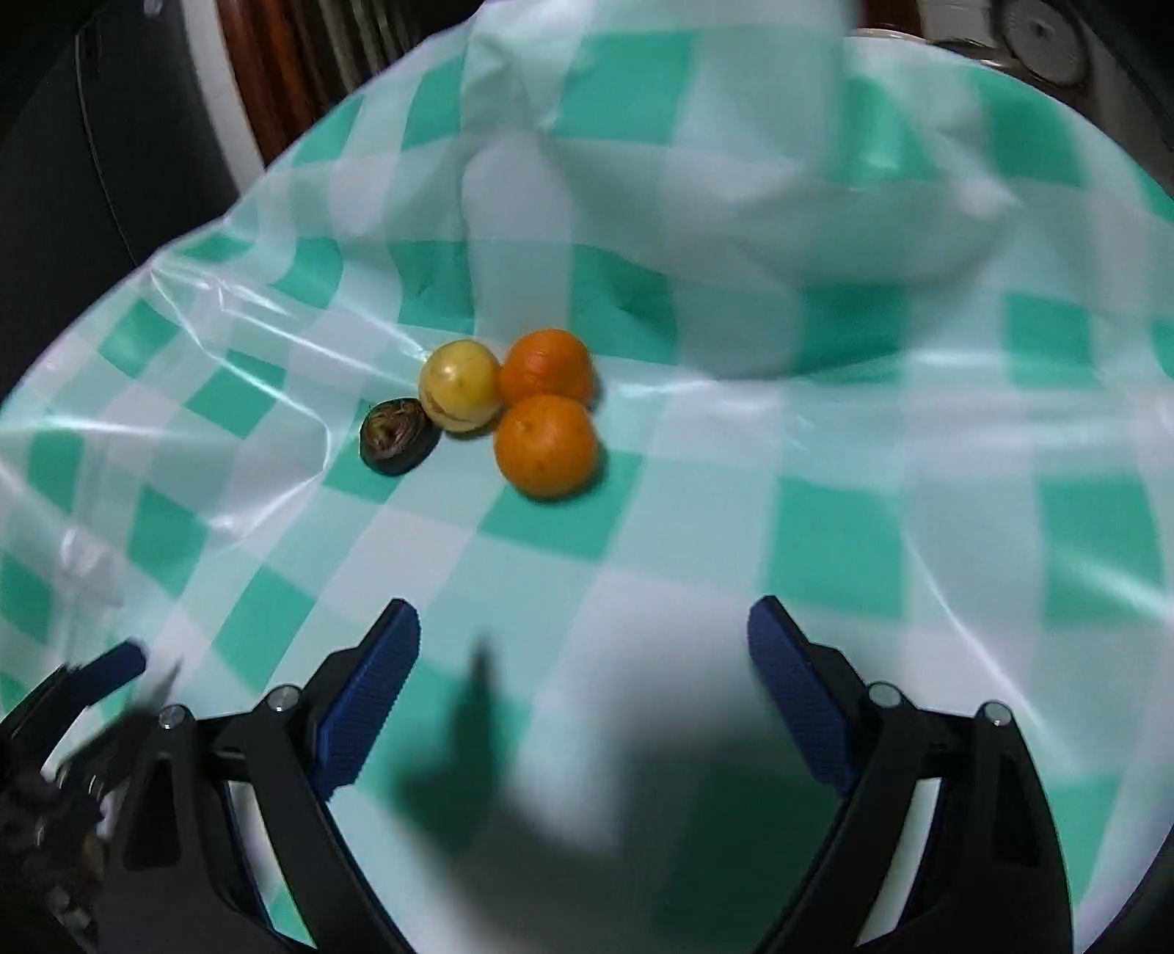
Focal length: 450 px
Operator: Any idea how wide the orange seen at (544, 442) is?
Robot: 40 mm.
